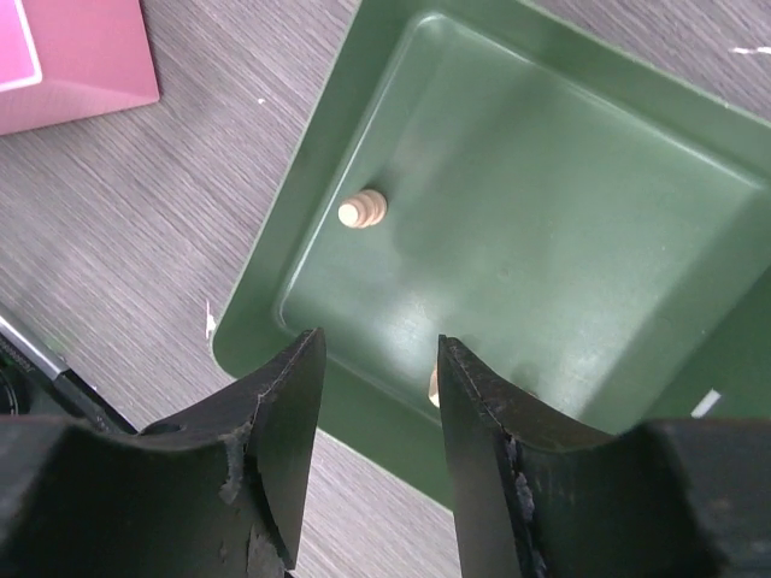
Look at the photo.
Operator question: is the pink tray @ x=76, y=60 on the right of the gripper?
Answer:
no
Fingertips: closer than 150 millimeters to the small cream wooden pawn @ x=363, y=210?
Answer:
yes
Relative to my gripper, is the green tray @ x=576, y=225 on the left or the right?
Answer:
Right, I think.
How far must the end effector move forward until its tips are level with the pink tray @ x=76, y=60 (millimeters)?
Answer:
114 millimeters ahead.
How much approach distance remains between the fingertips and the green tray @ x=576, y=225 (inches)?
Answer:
3.1 inches more.
